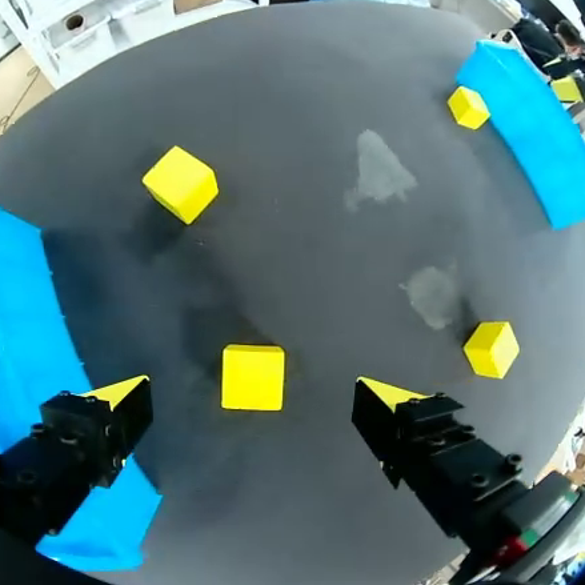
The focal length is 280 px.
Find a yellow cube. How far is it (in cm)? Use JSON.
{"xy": [252, 377], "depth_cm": 13.0}
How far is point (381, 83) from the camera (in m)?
0.196
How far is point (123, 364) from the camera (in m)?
0.158
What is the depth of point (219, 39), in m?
0.201
